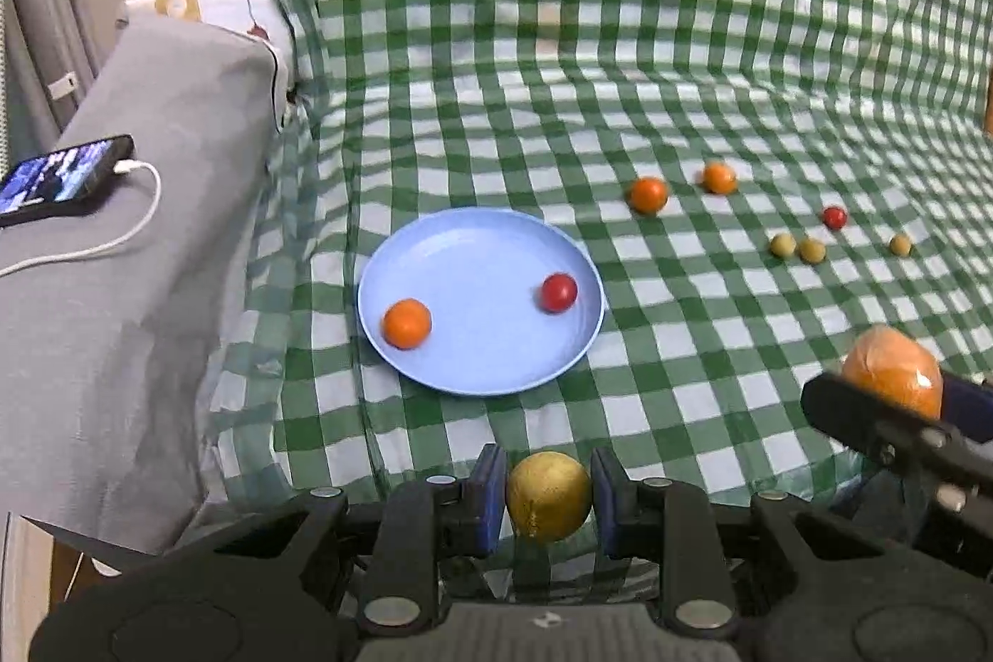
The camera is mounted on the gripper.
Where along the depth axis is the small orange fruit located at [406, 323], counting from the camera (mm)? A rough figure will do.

The camera is 383 mm from the small orange fruit located at [406, 323].

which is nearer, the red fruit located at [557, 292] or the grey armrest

Closer: the grey armrest

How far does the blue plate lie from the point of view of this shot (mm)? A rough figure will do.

Maybe 395 mm.

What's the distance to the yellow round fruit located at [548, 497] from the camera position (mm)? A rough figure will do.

124 mm, roughly.

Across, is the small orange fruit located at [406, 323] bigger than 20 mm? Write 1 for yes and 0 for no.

1

